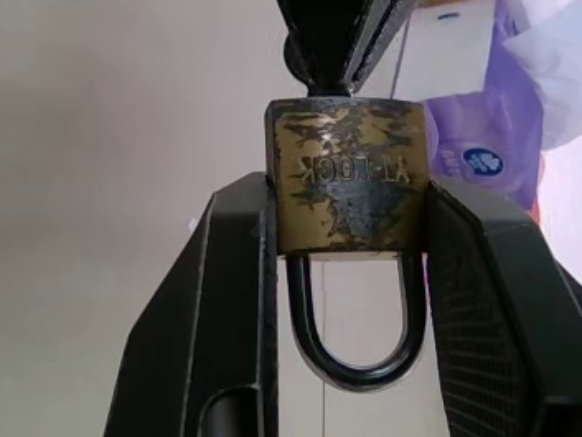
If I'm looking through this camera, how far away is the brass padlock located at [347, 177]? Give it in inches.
Depth: 3.8 inches.
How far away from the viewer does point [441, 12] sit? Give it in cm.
Estimated at 38.1 centimetres.
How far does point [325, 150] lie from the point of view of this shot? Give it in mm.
About 98 millimetres.
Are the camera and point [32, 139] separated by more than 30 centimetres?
no
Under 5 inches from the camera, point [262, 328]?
yes
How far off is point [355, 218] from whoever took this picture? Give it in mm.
96 millimetres, roughly.
